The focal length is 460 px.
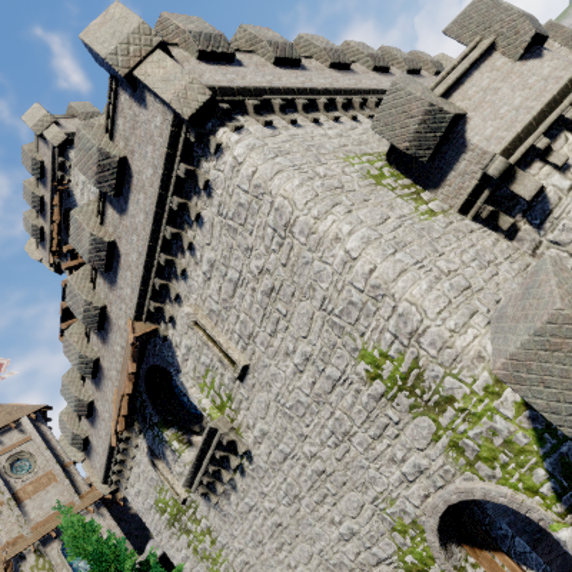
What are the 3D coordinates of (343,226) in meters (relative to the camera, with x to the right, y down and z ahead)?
(1.23, -1.26, 9.56)

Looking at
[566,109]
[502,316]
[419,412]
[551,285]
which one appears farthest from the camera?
[566,109]

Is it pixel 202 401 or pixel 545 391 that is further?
pixel 202 401

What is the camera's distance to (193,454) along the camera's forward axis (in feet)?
55.4

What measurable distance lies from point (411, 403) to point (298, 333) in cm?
312

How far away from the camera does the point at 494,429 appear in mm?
8392

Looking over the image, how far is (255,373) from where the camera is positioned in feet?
41.8

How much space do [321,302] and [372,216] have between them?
2.22 metres

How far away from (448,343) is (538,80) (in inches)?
297

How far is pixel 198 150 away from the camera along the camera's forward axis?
11.5 metres

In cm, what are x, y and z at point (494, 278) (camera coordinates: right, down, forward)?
(458, -19, 989)

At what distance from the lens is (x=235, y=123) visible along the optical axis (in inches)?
433

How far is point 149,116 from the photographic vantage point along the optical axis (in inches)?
460

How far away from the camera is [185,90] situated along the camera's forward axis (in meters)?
10.7

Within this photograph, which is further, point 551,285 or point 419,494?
point 419,494

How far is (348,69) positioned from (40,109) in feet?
64.5

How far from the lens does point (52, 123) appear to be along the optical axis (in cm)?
2728

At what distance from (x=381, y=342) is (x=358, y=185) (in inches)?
154

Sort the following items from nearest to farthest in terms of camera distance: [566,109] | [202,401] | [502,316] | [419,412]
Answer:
[502,316] → [419,412] → [566,109] → [202,401]

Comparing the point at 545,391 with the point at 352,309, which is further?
the point at 352,309

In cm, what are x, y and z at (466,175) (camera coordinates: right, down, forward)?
(462, -284, 1147)

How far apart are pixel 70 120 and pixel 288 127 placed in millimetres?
21865

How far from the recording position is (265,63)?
14277 millimetres
